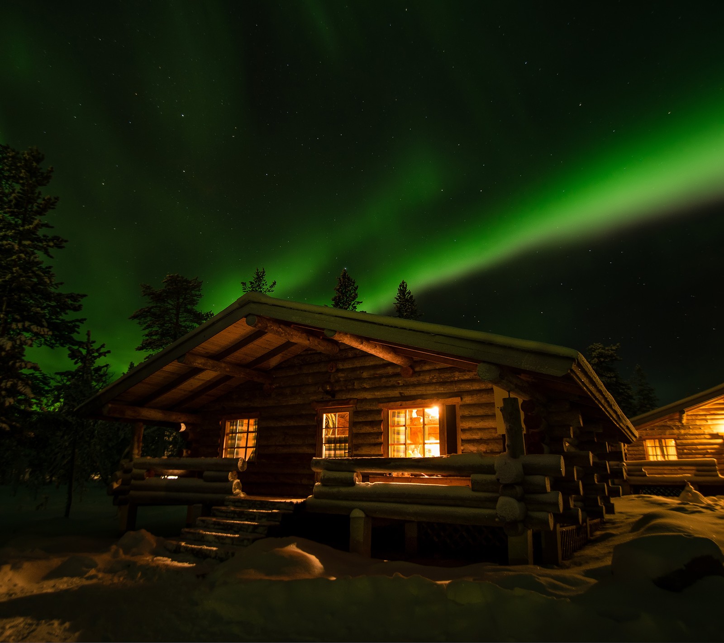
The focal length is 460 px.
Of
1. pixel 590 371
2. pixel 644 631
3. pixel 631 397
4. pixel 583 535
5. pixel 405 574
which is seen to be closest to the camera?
pixel 644 631

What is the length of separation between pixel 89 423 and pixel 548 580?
19804 millimetres

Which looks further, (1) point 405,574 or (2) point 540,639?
(1) point 405,574

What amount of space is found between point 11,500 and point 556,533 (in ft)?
96.3

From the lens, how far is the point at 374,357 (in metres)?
11.7

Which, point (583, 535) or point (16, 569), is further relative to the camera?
point (583, 535)

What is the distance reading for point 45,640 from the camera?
450 cm

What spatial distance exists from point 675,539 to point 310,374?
31.0ft

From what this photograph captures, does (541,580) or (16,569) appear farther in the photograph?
(16,569)

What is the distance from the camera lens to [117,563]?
24.6ft

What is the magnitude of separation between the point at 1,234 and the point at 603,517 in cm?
2073

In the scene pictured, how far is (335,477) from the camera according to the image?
27.7 feet

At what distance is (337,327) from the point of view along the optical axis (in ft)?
30.6

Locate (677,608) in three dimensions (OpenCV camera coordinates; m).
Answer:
(2.87, 2.61, 4.14)

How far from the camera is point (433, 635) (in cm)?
426

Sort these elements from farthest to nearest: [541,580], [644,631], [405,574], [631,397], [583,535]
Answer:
[631,397]
[583,535]
[405,574]
[541,580]
[644,631]

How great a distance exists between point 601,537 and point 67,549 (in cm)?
1158

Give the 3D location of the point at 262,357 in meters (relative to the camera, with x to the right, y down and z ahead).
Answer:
(-2.85, 1.03, 13.00)

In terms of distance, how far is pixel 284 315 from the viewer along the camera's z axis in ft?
32.9

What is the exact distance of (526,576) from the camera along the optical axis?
17.2ft

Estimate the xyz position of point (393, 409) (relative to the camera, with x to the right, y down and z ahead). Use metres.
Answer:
(0.79, 2.18, 11.22)

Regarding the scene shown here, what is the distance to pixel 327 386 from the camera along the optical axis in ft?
40.4

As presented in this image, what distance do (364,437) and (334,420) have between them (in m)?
1.67
